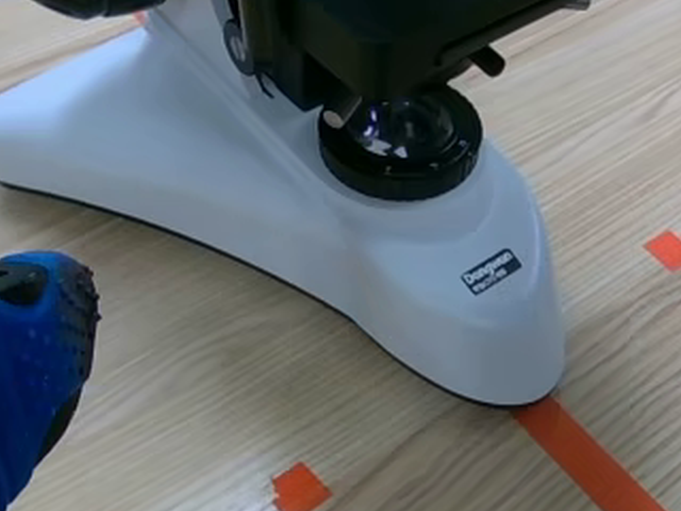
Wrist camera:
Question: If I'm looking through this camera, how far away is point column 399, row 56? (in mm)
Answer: 210 mm

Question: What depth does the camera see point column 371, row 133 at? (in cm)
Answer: 31.9 cm

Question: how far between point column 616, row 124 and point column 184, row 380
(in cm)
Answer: 27.4 cm

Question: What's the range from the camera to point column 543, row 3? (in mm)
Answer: 228 mm

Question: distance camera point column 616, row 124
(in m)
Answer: 0.462 m

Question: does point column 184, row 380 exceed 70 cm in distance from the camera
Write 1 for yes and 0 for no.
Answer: 0

